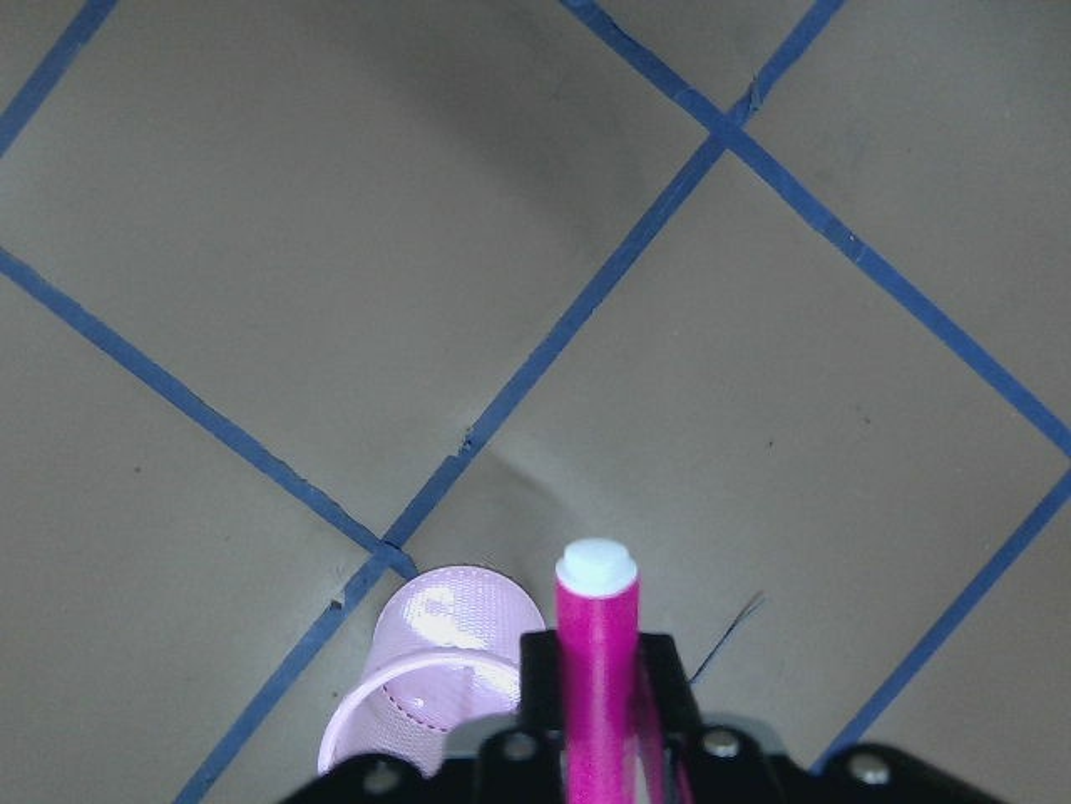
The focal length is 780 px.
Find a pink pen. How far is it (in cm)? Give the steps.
Position in the image: (596, 568)
Endpoints: (563, 671), (633, 671)
Apparent size = 633 − 563 = 70 px
True size ≈ 1.3 cm
Depth = focal length × true size ÷ apparent size = 780 × 1.3 ÷ 70 = 14.5 cm
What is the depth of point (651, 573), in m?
0.371
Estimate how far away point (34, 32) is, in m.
0.325
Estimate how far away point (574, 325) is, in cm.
35.5
